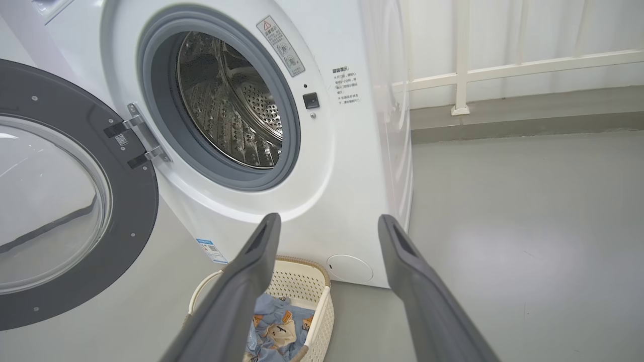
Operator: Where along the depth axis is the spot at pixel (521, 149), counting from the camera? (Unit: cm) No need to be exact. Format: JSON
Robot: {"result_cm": 84}
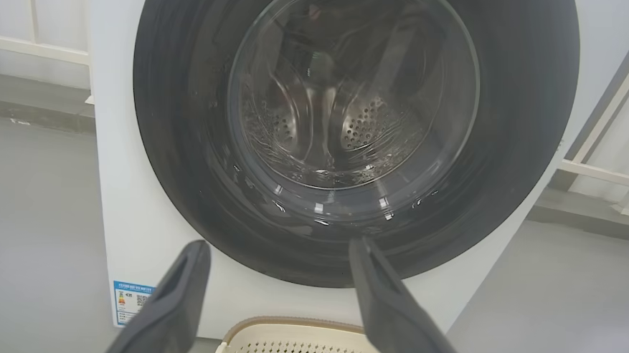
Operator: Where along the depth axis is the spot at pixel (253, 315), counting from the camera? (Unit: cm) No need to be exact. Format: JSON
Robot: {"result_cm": 55}
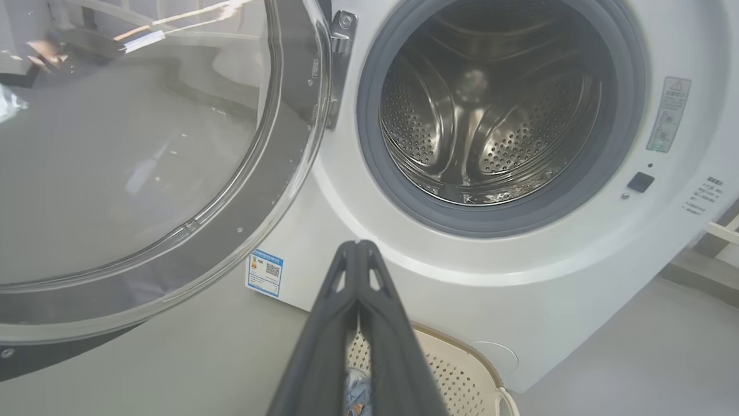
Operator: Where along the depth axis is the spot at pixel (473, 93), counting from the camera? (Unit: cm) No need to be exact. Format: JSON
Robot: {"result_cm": 63}
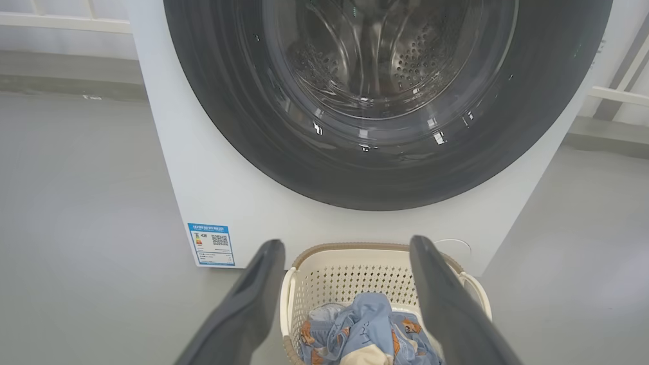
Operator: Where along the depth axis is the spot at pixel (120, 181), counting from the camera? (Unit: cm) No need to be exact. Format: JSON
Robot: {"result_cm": 80}
